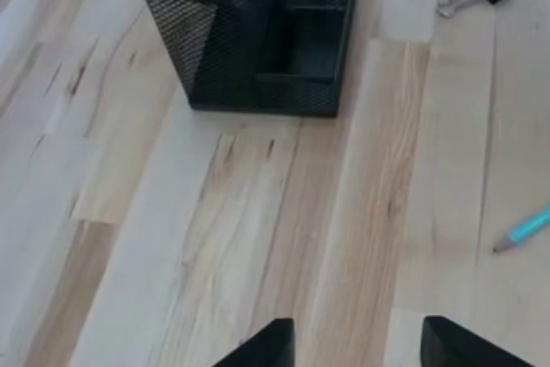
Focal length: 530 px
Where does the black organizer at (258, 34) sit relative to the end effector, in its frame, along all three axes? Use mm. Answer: Should be 46 mm left, 72 mm up and 259 mm forward.
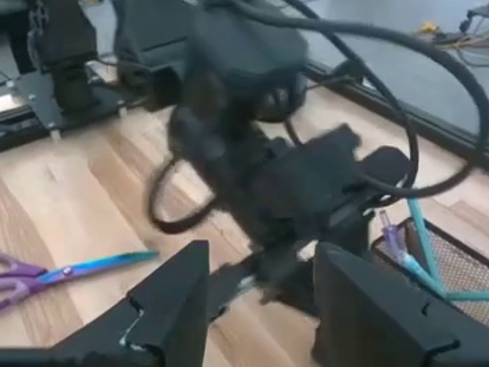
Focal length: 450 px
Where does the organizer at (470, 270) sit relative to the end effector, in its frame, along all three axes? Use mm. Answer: Should be 170 mm right, 120 mm down and 186 mm forward.
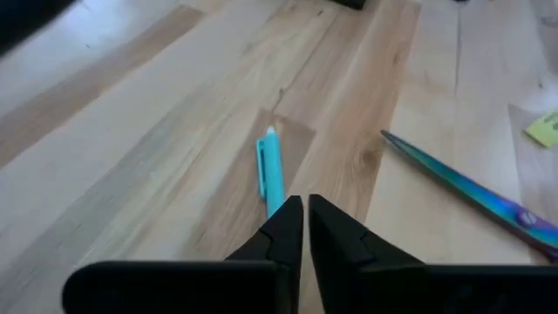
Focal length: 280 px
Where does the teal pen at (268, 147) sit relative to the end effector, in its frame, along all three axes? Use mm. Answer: Should be 18 mm left, 6 mm up and 61 mm forward.
